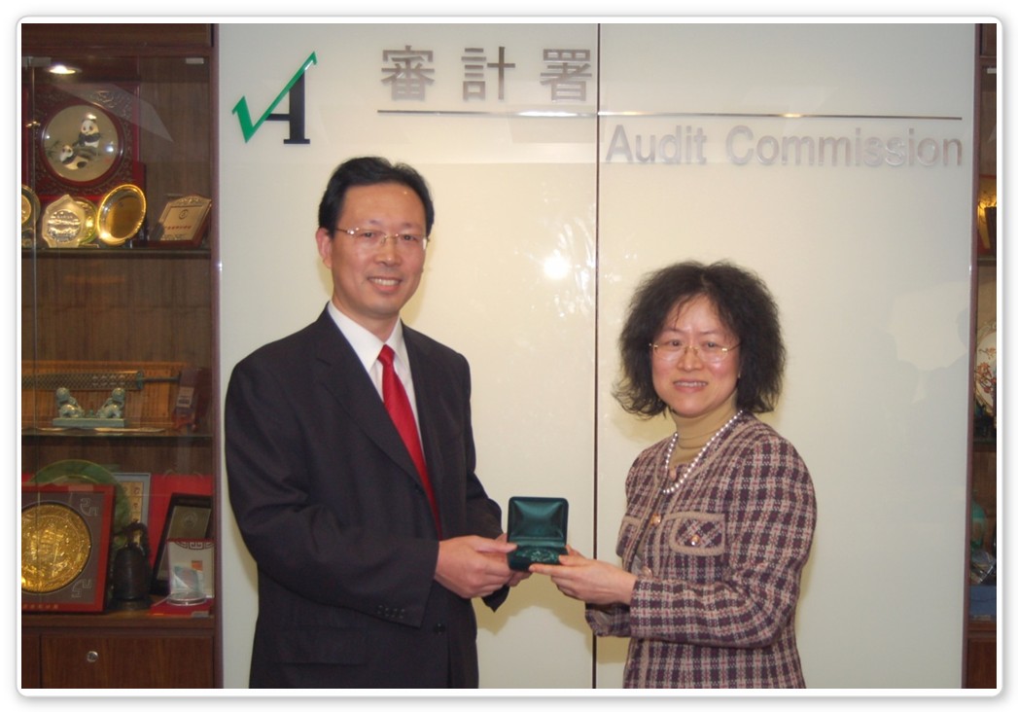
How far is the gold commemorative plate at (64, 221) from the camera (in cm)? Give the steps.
Edge pixels: (64, 194), (64, 248)
Actual size ≈ 16.1 cm
Apparent size = 248 − 194 = 54 px
Focal length ≈ 950 px
Depth = focal length × actual size ÷ apparent size = 950 × 16.1 ÷ 54 = 283.2 cm
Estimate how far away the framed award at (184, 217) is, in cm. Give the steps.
Edge pixels: (152, 227), (207, 227)
Actual size ≈ 16.4 cm
Apparent size = 207 − 152 = 55 px
Depth = focal length × actual size ÷ apparent size = 950 × 16.4 ÷ 55 = 283.3 cm
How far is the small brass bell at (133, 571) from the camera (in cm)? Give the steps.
Edge pixels: (131, 523), (130, 608)
Actual size ≈ 25.1 cm
Apparent size = √((131 − 130)² + (608 − 523)²) = 85 px
Depth = focal length × actual size ÷ apparent size = 950 × 25.1 ÷ 85 = 280.5 cm
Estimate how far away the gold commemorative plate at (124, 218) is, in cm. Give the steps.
Edge pixels: (121, 184), (121, 245)
Actual size ≈ 18.5 cm
Apparent size = 245 − 184 = 61 px
Depth = focal length × actual size ÷ apparent size = 950 × 18.5 ÷ 61 = 288.1 cm
